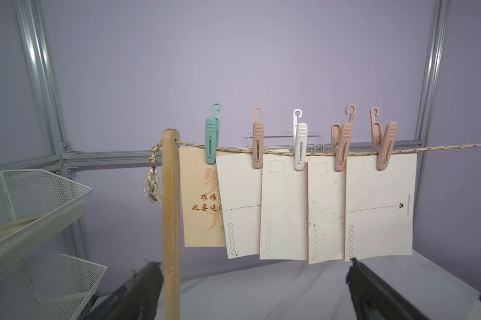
<question>Exercise: find the lateral displacement from the fingertips to the wooden post @ (171, 204). I need it in inches. Just the number. Count right as positive.</question>
<answer>-4.0</answer>
<question>Along the approach axis only, how far from the fingertips to the wooden post @ (171, 204), in inches? Just the number.</question>
<answer>4.7</answer>
